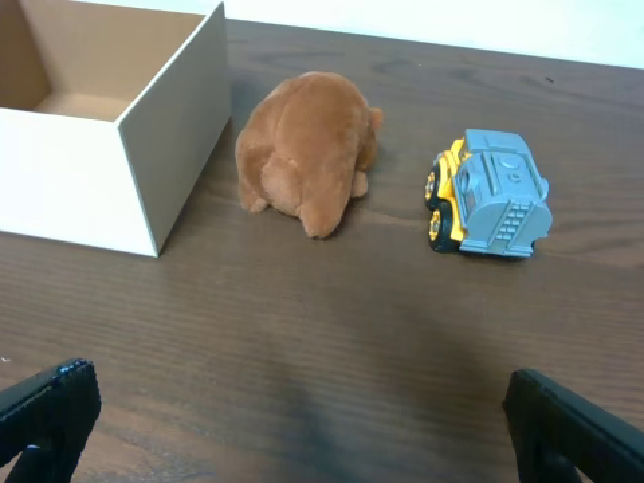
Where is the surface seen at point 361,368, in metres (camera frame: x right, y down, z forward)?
(0.022, 0.071, 0.245)

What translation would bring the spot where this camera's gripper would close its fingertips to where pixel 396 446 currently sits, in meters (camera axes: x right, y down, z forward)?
(0.042, 0.067, 0.123)

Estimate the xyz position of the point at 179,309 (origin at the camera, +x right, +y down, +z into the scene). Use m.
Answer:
(-0.087, 0.041, 0.260)

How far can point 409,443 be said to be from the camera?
0.219 meters

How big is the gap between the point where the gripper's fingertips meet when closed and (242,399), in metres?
0.145

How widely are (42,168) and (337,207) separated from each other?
0.589 ft

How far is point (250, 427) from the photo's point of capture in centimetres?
21.7

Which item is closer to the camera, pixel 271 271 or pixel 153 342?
pixel 153 342

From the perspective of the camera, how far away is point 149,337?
24.6 centimetres

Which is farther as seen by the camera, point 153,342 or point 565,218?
point 565,218

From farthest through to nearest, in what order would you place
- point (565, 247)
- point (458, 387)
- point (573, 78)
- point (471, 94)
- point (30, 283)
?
point (573, 78) > point (471, 94) > point (565, 247) > point (30, 283) > point (458, 387)

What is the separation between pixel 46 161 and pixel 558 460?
26.4 cm

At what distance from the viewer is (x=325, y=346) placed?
25.2cm

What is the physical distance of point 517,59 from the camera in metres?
0.541

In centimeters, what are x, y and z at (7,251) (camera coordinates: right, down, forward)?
(-21.1, 0.7, 27.8)

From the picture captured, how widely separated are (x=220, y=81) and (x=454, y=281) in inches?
9.71

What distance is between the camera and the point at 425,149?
0.395 meters

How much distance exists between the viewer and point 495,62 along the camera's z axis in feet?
1.743

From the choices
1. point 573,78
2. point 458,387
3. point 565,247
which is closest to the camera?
point 458,387

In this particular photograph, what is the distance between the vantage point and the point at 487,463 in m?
0.217

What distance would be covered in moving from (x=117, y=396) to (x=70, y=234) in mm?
122

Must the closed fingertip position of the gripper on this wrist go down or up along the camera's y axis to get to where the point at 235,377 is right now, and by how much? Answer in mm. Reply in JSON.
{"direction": "down", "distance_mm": 39}

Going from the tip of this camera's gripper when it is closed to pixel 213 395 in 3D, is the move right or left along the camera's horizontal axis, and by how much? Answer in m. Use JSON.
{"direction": "left", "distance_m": 0.051}

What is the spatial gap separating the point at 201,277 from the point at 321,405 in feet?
0.366

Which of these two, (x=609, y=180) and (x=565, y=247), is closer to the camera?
(x=565, y=247)

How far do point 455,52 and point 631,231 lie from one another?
308 millimetres

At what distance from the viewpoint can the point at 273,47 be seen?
1.694 feet
